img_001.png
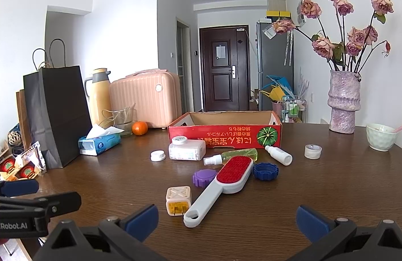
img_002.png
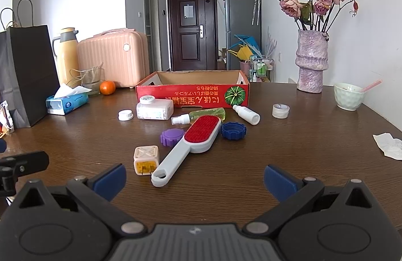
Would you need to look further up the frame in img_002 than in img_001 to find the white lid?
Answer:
yes
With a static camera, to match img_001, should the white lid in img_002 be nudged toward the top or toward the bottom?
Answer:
toward the bottom
